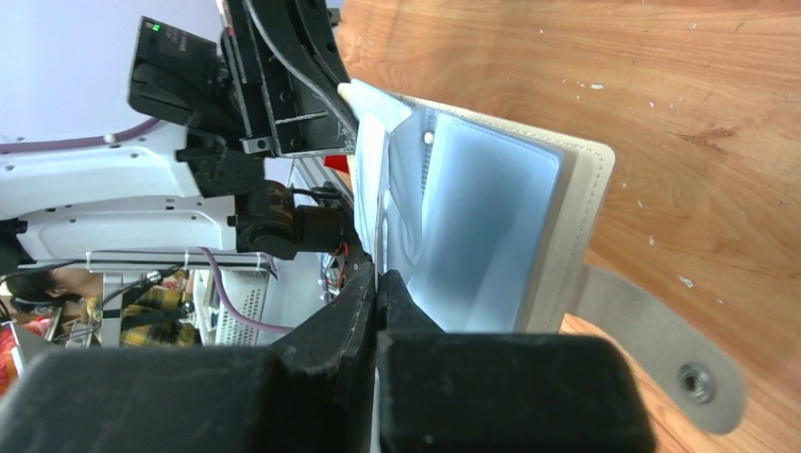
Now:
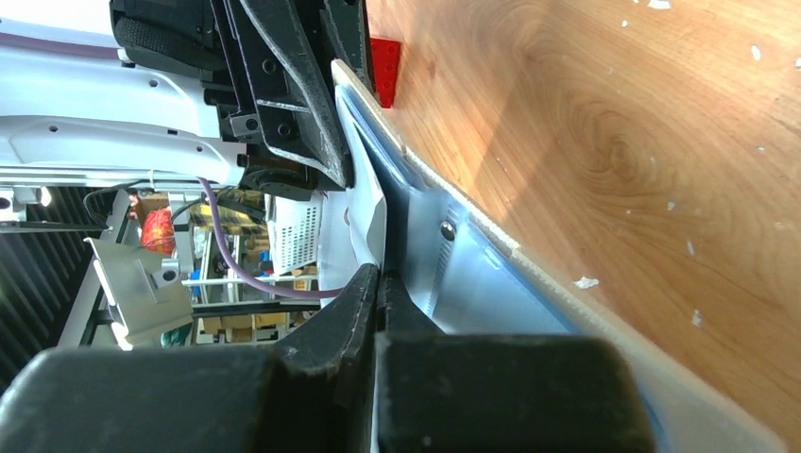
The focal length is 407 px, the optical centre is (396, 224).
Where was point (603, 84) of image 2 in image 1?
[569, 130]
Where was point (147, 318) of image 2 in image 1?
hidden
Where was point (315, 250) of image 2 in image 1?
[254, 336]
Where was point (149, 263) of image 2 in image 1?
hidden
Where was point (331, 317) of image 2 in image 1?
on the gripper
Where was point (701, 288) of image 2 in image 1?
[650, 223]
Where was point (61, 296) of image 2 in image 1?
out of view
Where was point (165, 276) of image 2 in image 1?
hidden
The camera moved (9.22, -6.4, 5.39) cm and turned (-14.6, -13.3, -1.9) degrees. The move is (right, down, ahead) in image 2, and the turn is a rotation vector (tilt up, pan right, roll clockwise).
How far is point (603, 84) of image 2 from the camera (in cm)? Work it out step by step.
In image 1: (569, 130)
Lens distortion: small
With the camera's turn undone = (569, 130) rotated by (14.6, 13.3, 1.9) degrees = (730, -5)
Parallax in x = 730 − 603 = 127 px
Pixels from centre = 730 − 396 = 334 px
Depth = (focal length × move right − pixels from centre × move ahead) / parallax = (407 × 9.22 − 334 × 5.39) / 127 = (3752.54 − 1800.26) / 127 = 1952.28 / 127 = 15.4 cm
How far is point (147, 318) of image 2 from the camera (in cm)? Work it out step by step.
In image 1: hidden, so can't triangulate
Depth by eye ≈ 75.6 cm
